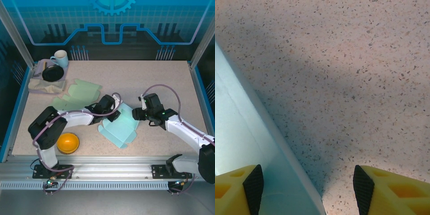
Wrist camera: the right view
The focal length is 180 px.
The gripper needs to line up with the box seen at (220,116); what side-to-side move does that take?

Left by 0.05 m

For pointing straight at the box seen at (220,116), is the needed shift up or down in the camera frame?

Up

